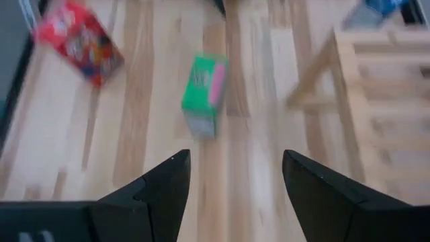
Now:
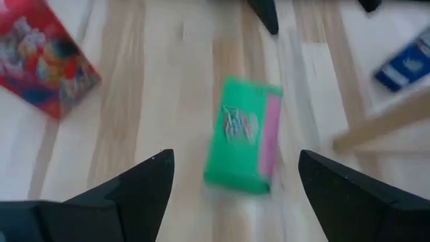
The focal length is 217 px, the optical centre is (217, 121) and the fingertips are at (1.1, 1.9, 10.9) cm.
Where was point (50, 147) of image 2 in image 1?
[96, 105]
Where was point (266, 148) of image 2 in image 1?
[214, 88]
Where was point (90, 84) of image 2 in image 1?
[117, 62]
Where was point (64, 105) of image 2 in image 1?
[103, 77]
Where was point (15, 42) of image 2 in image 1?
[79, 40]
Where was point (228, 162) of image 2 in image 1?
[192, 95]
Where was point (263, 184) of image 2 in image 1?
[212, 109]
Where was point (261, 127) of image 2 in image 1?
[211, 77]
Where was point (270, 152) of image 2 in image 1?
[217, 90]
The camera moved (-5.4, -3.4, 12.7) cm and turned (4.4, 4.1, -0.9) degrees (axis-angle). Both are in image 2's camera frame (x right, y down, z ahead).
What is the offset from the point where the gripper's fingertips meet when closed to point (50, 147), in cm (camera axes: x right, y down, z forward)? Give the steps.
Same point in image 1: (96, 105)
Lens distortion: small
Without the rotation = (96, 105) rotated by (-4.4, -4.1, 0.9) degrees = (75, 119)
Parallax in y = 119 - 147 = -28 px
Pixels from centre = 119 - 121 = -2 px
Depth = (focal length × move down - pixels from centre × move ahead) / parallax = (217 × (-3.4) - (-2) × 12.7) / (-28) = (-737.8 - (-25.4)) / (-28) = -712.4 / (-28) = 25.4 cm
Right of the camera ≈ -19.8 cm
Down from the camera ≈ 3.1 cm
Offset = (right, down, depth) - fingertips = (-19.8, 3.1, 25.4) - (1.1, 1.9, 10.9) = (-20.9, 1.2, 14.5) cm
Between the fingers? no
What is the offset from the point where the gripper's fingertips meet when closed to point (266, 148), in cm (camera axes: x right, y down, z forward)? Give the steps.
Same point in image 1: (214, 88)
Lens distortion: small
Without the rotation = (214, 88) rotated by (-4.4, -4.1, 0.9) degrees = (199, 105)
Parallax in x = 199 - 266 = -67 px
Pixels from centre = 199 - 217 = -18 px
Depth = (focal length × move right - pixels from centre × move ahead) / parallax = (217 × (-5.4) - (-18) × 12.7) / (-67) = (-1171.8 - (-228.6)) / (-67) = -943.2 / (-67) = 14.1 cm
Right of the camera = (x - centre x) × depth / focal length = (266 - 217) × 14.1 / 217 = 3.2 cm
Down from the camera = (y - centre y) × depth / focal length = (148 - 121) × 14.1 / 217 = 1.8 cm
Offset = (right, down, depth) - fingertips = (3.2, 1.8, 14.1) - (1.1, 1.9, 10.9) = (2.1, -0.1, 3.2) cm
Between the fingers? no
